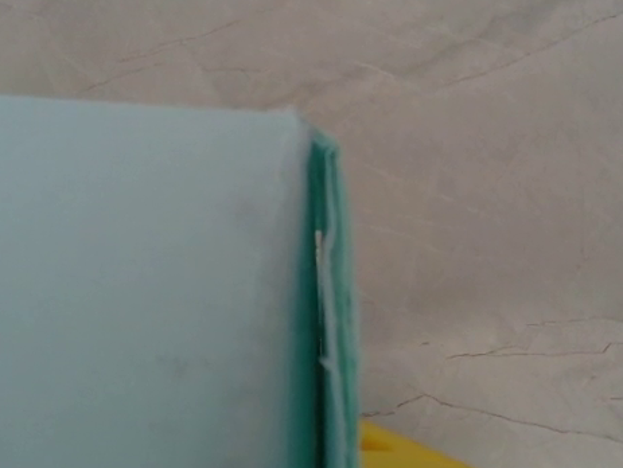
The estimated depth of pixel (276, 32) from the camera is 21.3cm.
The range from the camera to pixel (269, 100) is 20.9cm.
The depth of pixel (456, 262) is 18.4cm.
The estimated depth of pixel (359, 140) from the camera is 19.9cm.
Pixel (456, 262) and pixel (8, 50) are 21.9cm apart.
